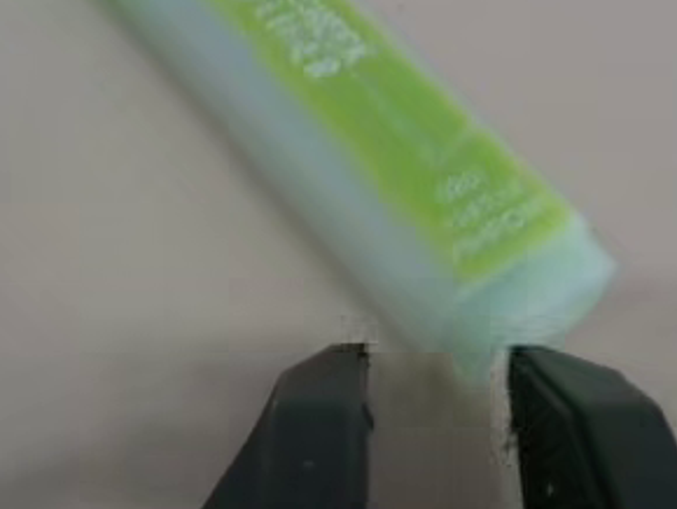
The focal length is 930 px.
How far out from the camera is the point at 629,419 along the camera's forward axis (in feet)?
0.243

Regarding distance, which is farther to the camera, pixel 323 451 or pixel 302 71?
pixel 302 71

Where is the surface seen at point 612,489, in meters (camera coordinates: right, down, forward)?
(0.021, 0.018, 0.067)

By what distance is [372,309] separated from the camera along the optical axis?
115mm

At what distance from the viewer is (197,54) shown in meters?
0.124

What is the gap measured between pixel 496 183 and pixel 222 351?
0.038 m

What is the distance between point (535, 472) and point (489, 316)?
2.1 cm

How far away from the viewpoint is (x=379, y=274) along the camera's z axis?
109 millimetres

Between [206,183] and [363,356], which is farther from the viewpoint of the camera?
[206,183]

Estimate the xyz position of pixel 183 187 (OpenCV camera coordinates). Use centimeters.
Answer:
(-2.1, -0.9, 12.5)

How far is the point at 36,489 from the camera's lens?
0.093 meters

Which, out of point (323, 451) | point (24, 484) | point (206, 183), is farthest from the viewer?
point (206, 183)

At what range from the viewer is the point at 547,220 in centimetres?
10.6

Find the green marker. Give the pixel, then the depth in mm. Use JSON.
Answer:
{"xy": [311, 71], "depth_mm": 117}

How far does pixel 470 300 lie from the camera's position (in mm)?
102

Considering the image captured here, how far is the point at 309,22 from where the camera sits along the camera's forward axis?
122mm

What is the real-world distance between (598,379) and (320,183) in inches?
1.71

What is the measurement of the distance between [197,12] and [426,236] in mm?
45
